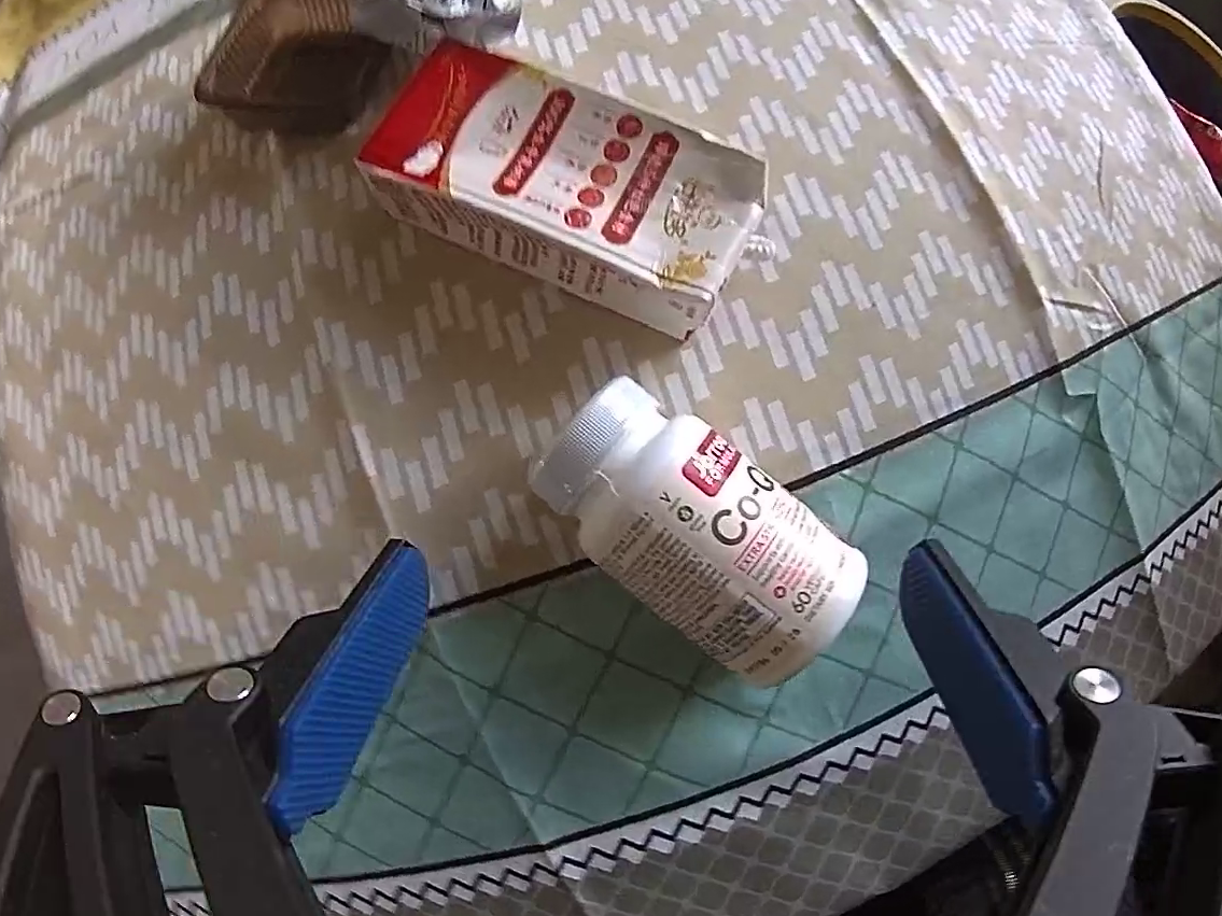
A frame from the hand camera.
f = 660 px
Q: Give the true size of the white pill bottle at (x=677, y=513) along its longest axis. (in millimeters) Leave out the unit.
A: 82
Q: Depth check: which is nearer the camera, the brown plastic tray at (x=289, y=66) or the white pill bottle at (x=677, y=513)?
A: white pill bottle
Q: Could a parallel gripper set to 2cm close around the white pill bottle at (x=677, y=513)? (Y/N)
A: N.
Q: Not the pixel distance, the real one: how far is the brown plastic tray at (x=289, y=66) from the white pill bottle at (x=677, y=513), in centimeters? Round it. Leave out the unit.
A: 23
